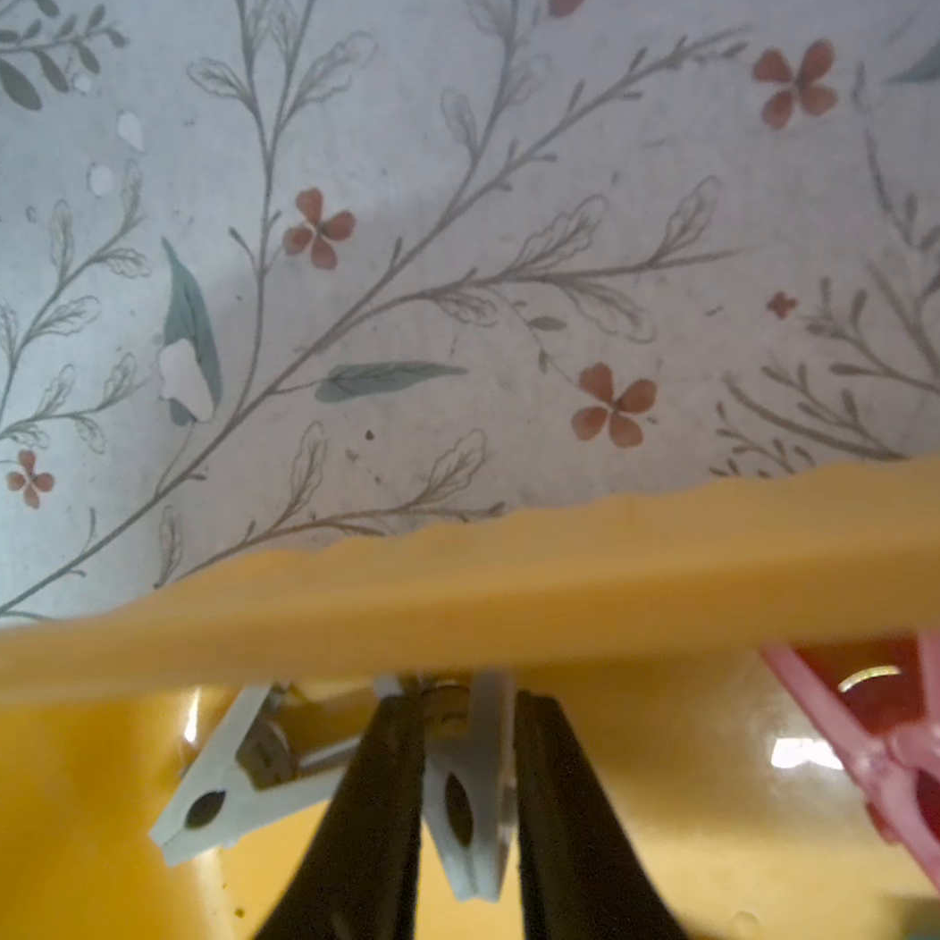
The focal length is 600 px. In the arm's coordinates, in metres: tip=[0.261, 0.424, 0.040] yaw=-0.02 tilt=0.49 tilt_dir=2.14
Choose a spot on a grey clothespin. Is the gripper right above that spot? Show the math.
Grey clothespin: at (474, 798)
Spot straight below the gripper: (472, 731)
Gap right in the picture ≈ 0.001 m
Gap up in the picture ≈ -0.010 m
Picture right, in the arm's axes = (cos(yaw), sin(yaw)) = (cos(-0.02), sin(-0.02)) = (1.000, -0.020)
Picture up, in the arm's axes = (-sin(yaw), cos(yaw)) = (0.020, 1.000)
Move = gap right · picture right + gap up · picture up = 0.001 · (1.000, -0.020) + (-0.010) · (0.020, 1.000) = (0.001, -0.010) m
New position = tip + move = (0.261, 0.424) + (0.001, -0.010) = (0.262, 0.414) m
Length of the move = √(0.001² + (-0.010)²) = 0.010 m
Lined up (within 0.02 m)? 0.010 < 0.02, so yes
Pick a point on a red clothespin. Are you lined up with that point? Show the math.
Red clothespin: at (916, 760)
Spot straight below the gripper: (472, 731)
Gap right in the picture ≈ 0.063 m
Gap up in the picture ≈ 0.003 m
Picture right, in the arm's axes = (cos(yaw), sin(yaw)) = (cos(-0.02), sin(-0.02)) = (1.000, -0.020)
Picture up, in the arm's axes = (-sin(yaw), cos(yaw)) = (0.020, 1.000)
Move = gap right · picture right + gap up · picture up = 0.063 · (1.000, -0.020) + 0.003 · (0.020, 1.000) = (0.063, 0.002) m
New position = tip + move = (0.261, 0.424) + (0.063, 0.002) = (0.324, 0.426) m
Length of the move = √(0.063² + 0.002²) = 0.063 m
Lined up (within 0.02 m)? 0.063 ≥ 0.02, so no
